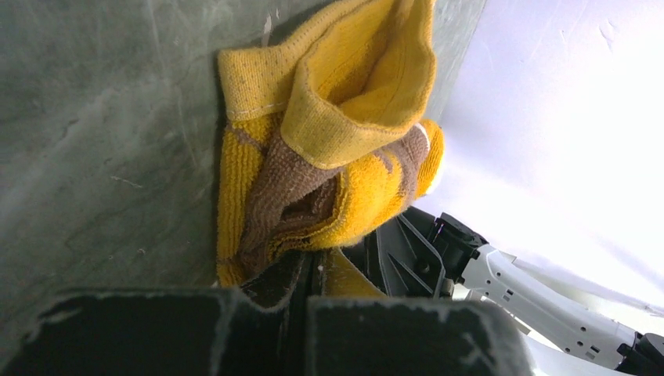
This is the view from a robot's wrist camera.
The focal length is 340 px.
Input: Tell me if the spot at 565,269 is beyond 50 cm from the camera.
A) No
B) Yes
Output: B) Yes
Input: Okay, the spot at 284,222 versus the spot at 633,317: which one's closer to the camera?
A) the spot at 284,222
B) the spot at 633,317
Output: A) the spot at 284,222
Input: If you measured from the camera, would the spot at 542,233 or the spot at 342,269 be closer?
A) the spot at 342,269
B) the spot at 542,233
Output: A) the spot at 342,269
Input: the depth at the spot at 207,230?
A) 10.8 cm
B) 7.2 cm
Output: A) 10.8 cm
